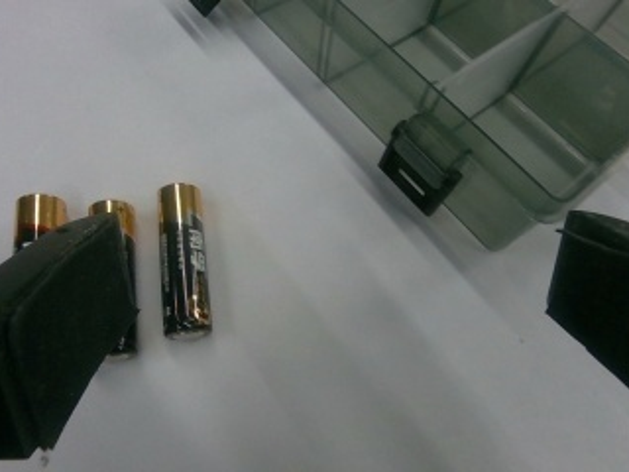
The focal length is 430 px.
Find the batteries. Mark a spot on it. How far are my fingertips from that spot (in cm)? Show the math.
Where the fingertips would meet: pixel (341, 260), depth ≈ 11.2 cm
Batteries: pixel (183, 258), depth ≈ 12.9 cm
Ahead = object depth - fingertip depth = 12.9 - 11.2 = 1.7 cm
Right of the fingertips ≈ -4.6 cm
Down from the fingertips ≈ 0.0 cm
Distance = √(ahead² + right² + down²) = √(1.7² + (-4.6)² + 0.0²) = 4.9 cm
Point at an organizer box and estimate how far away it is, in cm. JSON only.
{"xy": [521, 109], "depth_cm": 17.7}
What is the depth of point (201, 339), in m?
0.132
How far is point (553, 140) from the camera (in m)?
0.173
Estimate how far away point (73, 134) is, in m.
0.158
